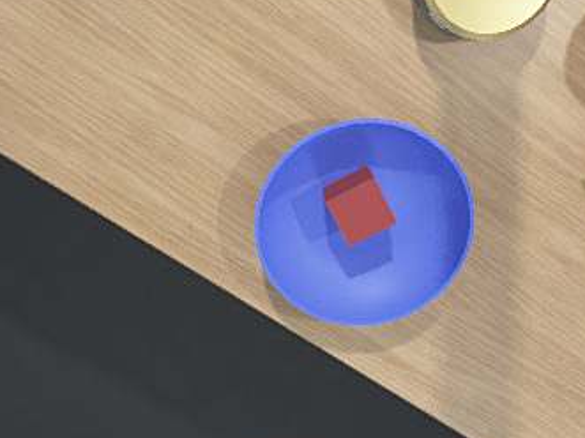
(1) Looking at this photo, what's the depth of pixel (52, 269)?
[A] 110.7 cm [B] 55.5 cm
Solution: [A] 110.7 cm
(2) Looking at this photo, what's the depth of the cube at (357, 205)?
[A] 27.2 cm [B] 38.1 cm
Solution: [B] 38.1 cm
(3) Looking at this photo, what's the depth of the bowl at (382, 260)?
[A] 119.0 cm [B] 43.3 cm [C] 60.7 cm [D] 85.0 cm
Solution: [B] 43.3 cm
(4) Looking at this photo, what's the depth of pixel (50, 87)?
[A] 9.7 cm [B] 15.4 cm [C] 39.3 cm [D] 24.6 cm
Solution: [C] 39.3 cm
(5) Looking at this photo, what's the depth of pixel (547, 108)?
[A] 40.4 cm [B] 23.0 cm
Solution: [A] 40.4 cm
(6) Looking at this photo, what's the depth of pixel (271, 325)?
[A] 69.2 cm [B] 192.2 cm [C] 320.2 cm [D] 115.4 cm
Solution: [D] 115.4 cm
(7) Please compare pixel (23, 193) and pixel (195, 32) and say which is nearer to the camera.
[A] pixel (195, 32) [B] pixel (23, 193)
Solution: [A] pixel (195, 32)
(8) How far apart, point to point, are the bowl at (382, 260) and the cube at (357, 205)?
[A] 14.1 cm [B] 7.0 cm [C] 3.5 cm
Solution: [B] 7.0 cm
